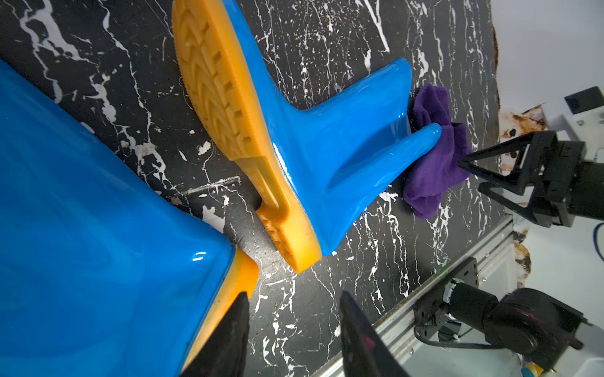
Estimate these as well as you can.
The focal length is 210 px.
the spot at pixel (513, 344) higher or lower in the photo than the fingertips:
Lower
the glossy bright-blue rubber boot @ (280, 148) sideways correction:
Left 0.5 in
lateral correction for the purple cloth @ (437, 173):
Right
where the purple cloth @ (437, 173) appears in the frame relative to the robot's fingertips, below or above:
Above
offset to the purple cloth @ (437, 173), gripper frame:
Right 8.8 in, down 1.8 in, forward 9.4 in
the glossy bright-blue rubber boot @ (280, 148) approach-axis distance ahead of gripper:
3.7 in
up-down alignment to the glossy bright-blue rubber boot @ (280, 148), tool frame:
Up 1.5 in
